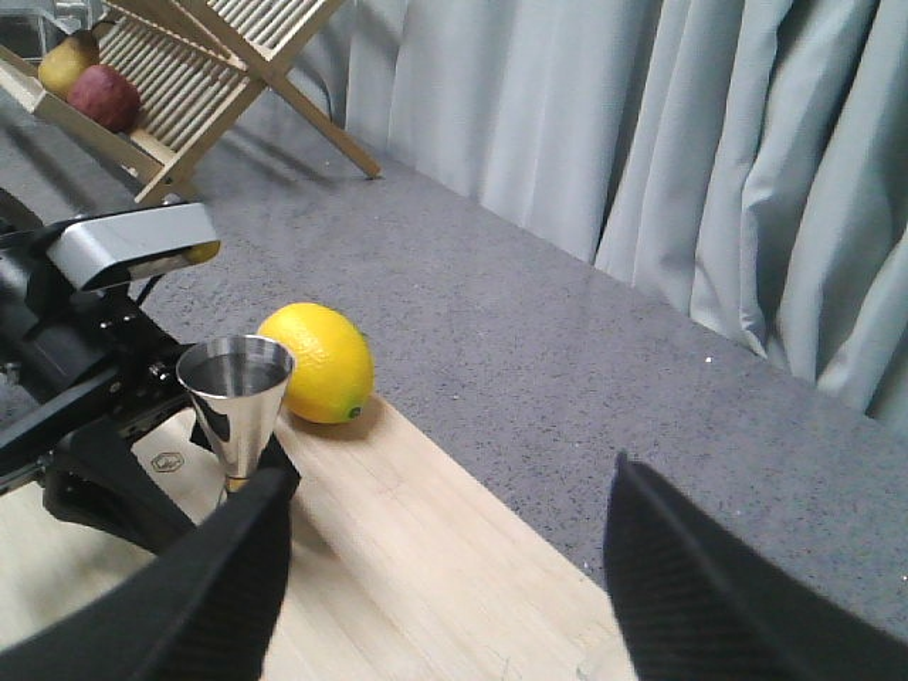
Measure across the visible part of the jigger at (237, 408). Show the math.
Real size ≈ 4.0 cm
Endpoints: (200, 424), (286, 388)
Apparent size = √((286 − 200)² + (424 − 388)²) = 93 px
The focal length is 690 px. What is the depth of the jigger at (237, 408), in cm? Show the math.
Distance = focal length × real size / apparent size = 690 × 4.0 / 93 = 29.7 cm
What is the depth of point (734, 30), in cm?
55.9
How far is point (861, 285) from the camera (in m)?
0.538
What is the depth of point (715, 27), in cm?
55.8
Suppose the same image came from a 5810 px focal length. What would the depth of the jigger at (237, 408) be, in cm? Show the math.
Distance = focal length × real size / apparent size = 5810 × 4.0 / 93 = 249.9 cm
